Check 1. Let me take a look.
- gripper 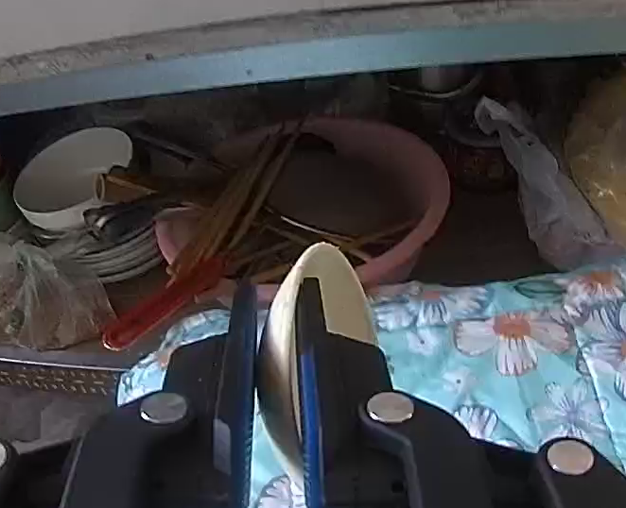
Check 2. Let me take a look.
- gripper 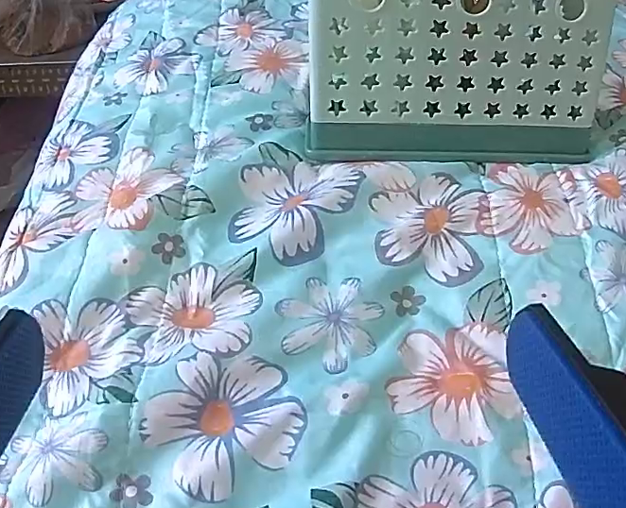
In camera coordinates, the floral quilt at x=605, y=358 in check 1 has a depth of 31.6 cm.
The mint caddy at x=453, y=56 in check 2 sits 30.2 cm from the camera.
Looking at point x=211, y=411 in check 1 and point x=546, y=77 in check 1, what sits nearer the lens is point x=211, y=411 in check 1.
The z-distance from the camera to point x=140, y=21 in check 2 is 45.5 cm.
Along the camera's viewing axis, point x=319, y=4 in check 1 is 21.6 cm out.
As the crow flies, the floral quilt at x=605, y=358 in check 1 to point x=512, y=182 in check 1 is 34.3 cm.
